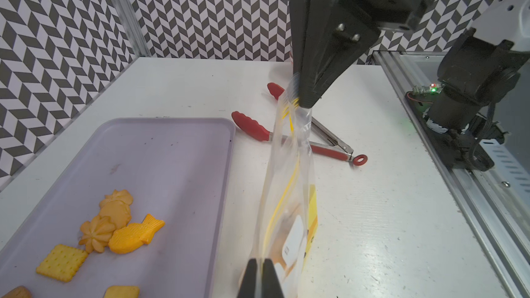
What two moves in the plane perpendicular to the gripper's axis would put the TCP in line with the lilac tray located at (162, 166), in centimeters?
left: 14.0, down: 10.7
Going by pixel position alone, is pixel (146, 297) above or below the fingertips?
below
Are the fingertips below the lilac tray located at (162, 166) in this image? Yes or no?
yes
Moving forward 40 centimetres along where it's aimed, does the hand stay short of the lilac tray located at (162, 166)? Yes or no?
no
